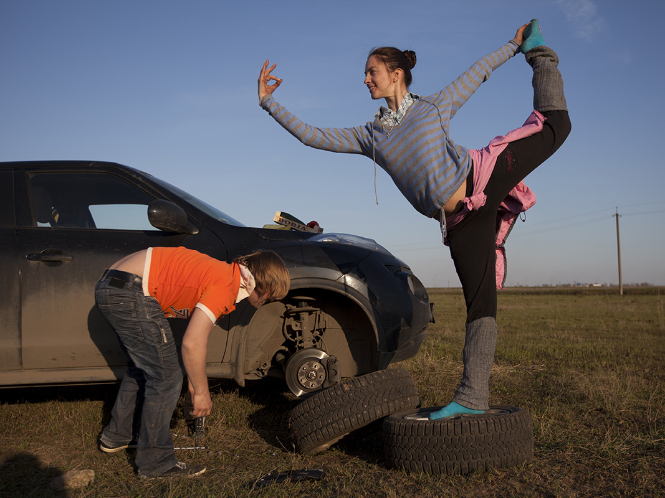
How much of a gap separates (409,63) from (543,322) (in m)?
10.4

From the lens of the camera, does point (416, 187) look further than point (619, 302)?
No

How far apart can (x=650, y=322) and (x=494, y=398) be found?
9516 millimetres

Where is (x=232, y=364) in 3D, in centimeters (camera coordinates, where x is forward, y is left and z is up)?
(326, 64, -74)

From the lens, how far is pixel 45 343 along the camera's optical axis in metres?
3.13

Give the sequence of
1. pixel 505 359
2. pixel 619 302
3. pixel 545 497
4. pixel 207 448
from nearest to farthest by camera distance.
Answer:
pixel 545 497 → pixel 207 448 → pixel 505 359 → pixel 619 302

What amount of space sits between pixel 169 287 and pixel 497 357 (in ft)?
15.3

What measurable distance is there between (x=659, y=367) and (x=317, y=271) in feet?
15.5

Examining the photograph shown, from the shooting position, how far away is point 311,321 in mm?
3492

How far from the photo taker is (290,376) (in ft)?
10.7

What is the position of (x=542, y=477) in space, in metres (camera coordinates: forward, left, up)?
(2.45, -1.02, -1.12)

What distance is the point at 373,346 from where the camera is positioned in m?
3.53

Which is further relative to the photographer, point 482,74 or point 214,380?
point 214,380

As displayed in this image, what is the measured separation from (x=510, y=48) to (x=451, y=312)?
13.4m

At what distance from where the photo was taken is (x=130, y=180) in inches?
141

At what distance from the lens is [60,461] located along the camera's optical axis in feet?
9.88

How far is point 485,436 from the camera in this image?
97.3 inches

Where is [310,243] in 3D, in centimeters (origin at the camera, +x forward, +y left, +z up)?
(343, 15, 4)

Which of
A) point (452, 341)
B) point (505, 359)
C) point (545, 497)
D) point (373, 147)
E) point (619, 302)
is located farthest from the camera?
point (619, 302)

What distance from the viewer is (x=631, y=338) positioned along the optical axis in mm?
8557

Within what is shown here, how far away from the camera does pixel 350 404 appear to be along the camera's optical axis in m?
2.85

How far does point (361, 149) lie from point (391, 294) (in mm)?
1034

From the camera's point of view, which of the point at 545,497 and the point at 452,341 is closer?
the point at 545,497
